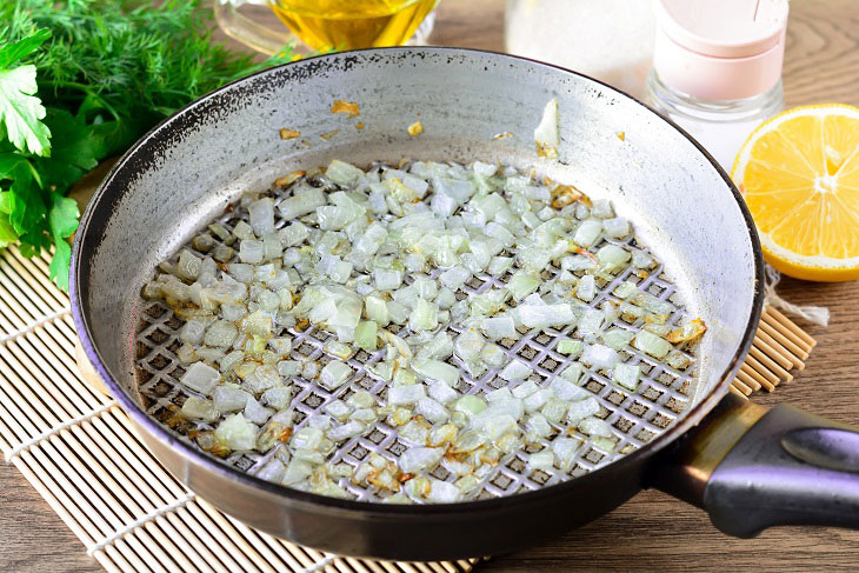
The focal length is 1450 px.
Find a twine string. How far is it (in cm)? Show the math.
Position in the image: (790, 307)
Edges: (766, 282), (827, 325)
Size in the image = √((827 − 766)² + (325 − 282)²) = 75 px
Actual size ≈ 3.1 cm
Depth = focal length × actual size / size in the image = 1450 × 3.1 / 75 = 59.9 cm
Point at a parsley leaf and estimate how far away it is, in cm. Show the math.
Position in the image: (60, 234)
Edges: (60, 287), (62, 197)
Size in the image = √((62 − 60)² + (287 − 197)²) = 90 px
Actual size ≈ 3.8 cm
Depth = focal length × actual size / size in the image = 1450 × 3.8 / 90 = 61.2 cm
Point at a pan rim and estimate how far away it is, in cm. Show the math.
Position in the image: (390, 507)
Edges: (74, 324), (747, 342)
Size in the image = √((747 − 74)² + (342 − 324)²) = 673 px
Actual size ≈ 22.0 cm
Depth = focal length × actual size / size in the image = 1450 × 22.0 / 673 = 47.4 cm
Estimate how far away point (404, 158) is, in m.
0.658
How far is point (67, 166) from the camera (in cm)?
63.3
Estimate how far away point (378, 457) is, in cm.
52.6
